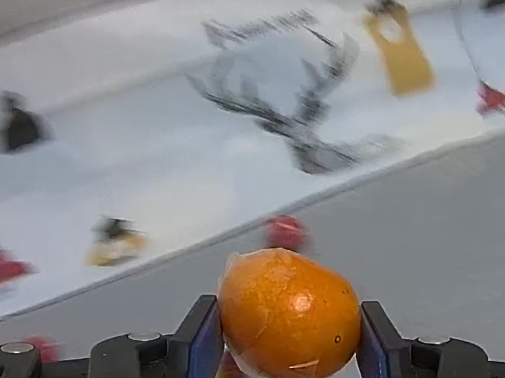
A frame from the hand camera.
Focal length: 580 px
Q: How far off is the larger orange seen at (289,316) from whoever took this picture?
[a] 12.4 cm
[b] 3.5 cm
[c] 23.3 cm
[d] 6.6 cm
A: [a] 12.4 cm
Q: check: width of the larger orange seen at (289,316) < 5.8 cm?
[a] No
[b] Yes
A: [b] Yes
